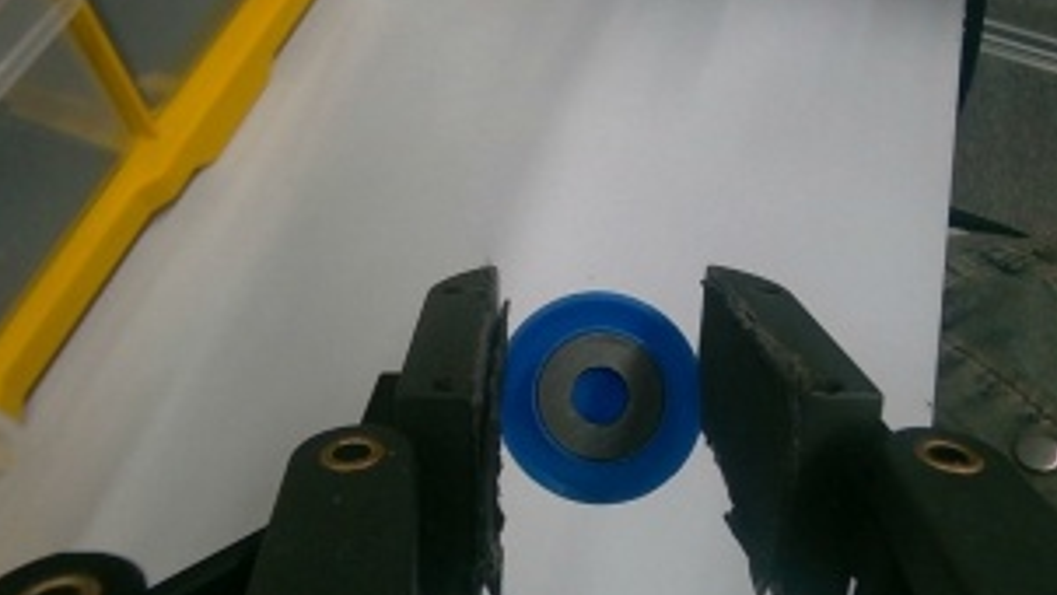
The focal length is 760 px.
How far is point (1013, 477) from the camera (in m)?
0.066
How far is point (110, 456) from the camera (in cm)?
24.5
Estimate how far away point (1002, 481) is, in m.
0.066
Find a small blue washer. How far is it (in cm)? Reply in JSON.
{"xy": [600, 411], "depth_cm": 8.9}
